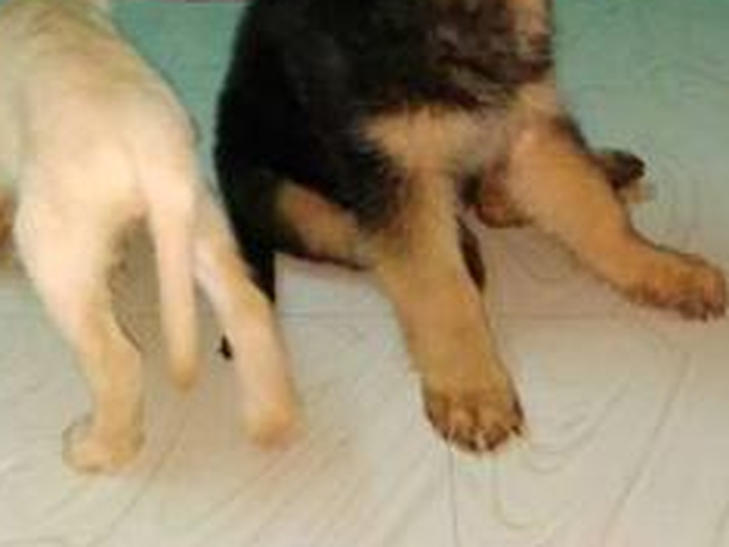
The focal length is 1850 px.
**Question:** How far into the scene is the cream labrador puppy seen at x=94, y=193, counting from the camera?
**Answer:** Approximately 114 cm

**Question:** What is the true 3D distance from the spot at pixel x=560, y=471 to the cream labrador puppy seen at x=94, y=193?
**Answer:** Approximately 35 cm

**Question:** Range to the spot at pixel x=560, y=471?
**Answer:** Approximately 120 cm

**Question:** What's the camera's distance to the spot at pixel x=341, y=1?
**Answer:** Approximately 127 cm

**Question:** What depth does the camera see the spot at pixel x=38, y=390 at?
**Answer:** Approximately 129 cm

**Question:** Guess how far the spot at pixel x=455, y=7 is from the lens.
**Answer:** Approximately 122 cm

